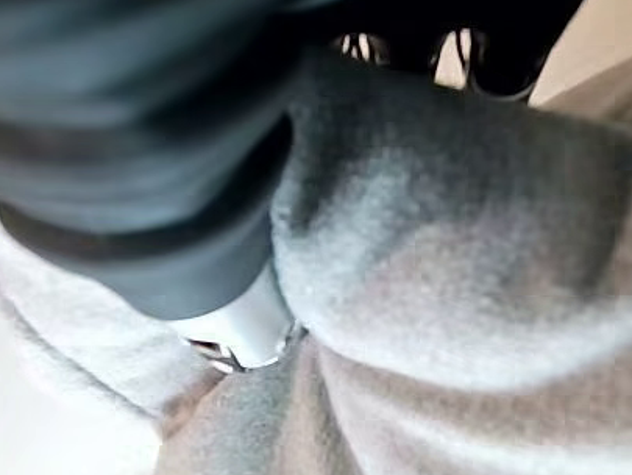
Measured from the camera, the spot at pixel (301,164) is 3 inches away.
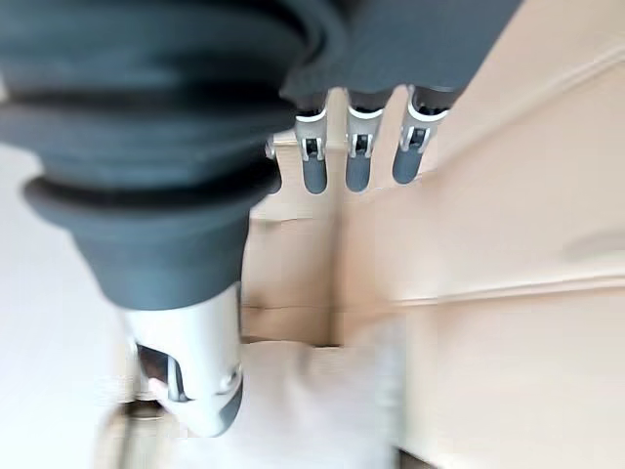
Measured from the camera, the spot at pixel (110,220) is 2 inches away.
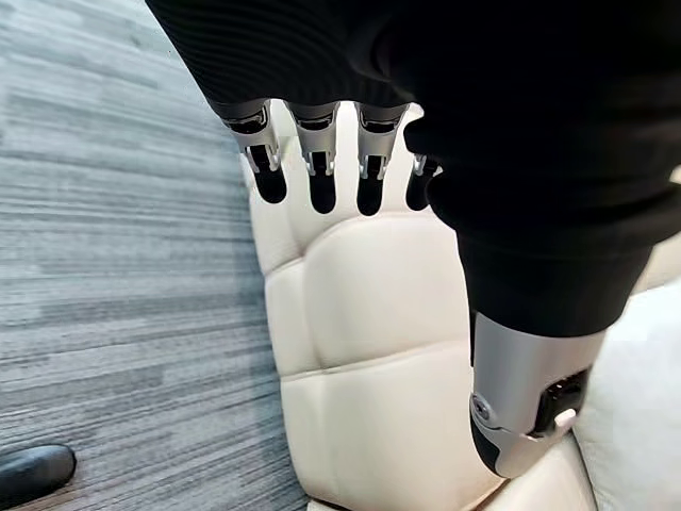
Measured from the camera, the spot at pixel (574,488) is 20 inches away.
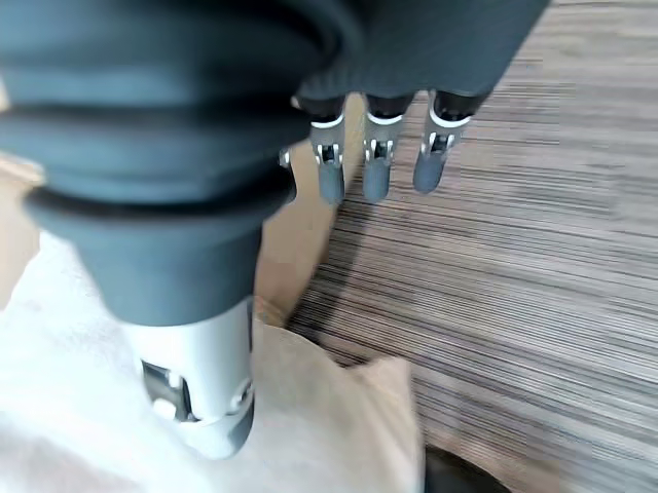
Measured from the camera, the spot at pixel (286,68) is 2 inches away.
